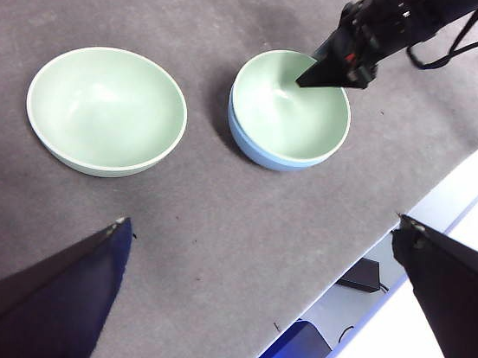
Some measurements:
Query: so is the bowl at column 107, row 111 left of the tool tip or what
True or false?
Result: True.
Query: The bowl at column 107, row 111 — depth? Give it in centimeters. Round it.
Result: 41
